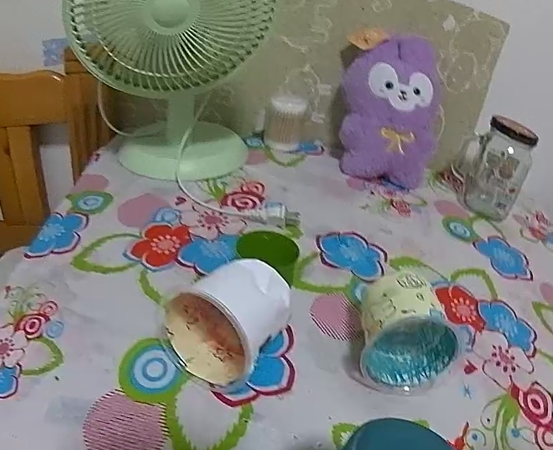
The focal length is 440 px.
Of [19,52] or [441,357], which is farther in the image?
[19,52]

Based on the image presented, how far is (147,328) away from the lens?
318 millimetres

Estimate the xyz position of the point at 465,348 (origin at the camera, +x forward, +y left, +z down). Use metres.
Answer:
(0.351, -0.169, 0.103)

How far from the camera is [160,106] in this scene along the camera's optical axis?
64.9 centimetres

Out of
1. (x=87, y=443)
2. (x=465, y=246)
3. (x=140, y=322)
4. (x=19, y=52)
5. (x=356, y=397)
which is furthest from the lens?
(x=19, y=52)

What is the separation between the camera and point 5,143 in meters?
0.618

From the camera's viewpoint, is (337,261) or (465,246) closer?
(337,261)

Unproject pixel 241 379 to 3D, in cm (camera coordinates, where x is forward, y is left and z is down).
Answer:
(29.2, 2.5, 10.8)

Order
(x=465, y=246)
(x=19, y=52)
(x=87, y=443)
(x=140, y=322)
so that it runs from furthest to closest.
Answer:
(x=19, y=52)
(x=465, y=246)
(x=140, y=322)
(x=87, y=443)

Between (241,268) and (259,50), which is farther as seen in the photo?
(259,50)

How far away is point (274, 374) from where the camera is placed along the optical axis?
0.980 ft

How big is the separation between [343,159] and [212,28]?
0.923 ft

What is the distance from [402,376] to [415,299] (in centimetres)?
6.6

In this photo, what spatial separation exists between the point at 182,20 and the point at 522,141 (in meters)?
0.438

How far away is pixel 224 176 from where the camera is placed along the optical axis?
0.546 metres

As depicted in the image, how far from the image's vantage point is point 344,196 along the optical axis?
54.7 cm

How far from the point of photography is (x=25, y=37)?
55.8 centimetres

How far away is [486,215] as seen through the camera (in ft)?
1.897

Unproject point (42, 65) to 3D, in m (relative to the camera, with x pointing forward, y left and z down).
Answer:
(0.585, 0.356, -0.275)

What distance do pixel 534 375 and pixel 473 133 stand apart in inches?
17.68

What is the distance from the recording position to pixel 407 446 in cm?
14.9

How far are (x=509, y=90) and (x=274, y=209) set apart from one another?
471mm

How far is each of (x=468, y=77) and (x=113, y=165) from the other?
1.761ft
